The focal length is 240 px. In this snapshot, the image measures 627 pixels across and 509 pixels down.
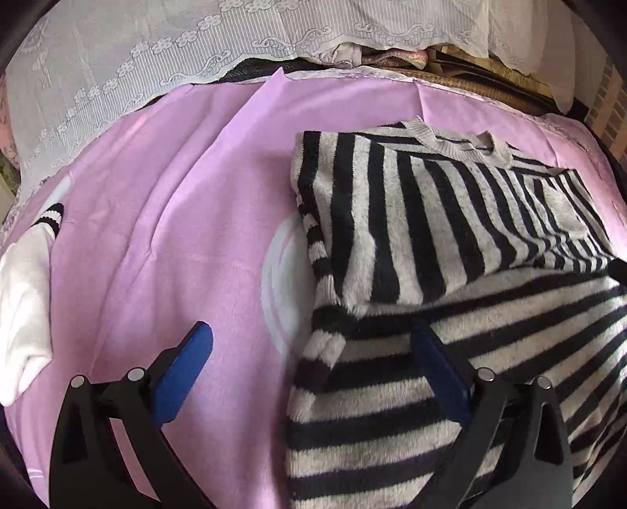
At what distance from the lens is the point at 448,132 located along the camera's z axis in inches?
9.59

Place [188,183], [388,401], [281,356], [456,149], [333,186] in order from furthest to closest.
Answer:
[456,149], [188,183], [333,186], [281,356], [388,401]

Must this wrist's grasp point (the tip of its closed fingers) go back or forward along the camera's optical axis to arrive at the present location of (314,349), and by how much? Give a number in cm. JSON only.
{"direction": "back", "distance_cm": 2.8}

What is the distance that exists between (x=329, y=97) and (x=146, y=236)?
29.0 centimetres

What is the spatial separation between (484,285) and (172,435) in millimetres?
197

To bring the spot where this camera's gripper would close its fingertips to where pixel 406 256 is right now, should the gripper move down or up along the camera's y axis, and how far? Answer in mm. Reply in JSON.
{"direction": "up", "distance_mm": 35}

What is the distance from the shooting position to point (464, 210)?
141mm

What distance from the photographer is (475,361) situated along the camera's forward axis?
0.09 meters

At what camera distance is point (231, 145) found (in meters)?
0.23

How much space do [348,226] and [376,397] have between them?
0.302 feet

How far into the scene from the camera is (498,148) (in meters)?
0.22

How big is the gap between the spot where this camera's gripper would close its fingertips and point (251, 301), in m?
0.04

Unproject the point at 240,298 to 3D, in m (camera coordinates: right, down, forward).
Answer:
(-0.042, 0.024, 0.136)

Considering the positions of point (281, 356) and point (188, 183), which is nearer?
point (281, 356)

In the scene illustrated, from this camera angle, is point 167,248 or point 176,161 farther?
point 176,161

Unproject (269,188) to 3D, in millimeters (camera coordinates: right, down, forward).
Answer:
(-35, -57, 194)

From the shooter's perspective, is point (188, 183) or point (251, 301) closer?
point (251, 301)

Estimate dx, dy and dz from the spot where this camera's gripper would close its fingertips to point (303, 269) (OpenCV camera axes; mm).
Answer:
(-4, -27, 16)

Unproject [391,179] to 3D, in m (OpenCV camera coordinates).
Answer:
(0.062, -0.059, 0.172)

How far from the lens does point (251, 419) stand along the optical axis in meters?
0.10

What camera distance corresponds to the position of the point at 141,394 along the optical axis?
5.6cm

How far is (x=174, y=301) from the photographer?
136mm

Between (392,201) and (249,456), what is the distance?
0.18 m

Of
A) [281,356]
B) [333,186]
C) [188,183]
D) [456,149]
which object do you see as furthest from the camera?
[456,149]

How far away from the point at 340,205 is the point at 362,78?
316mm

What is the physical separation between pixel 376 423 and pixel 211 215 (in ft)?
0.58

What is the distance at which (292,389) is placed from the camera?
9.9 centimetres
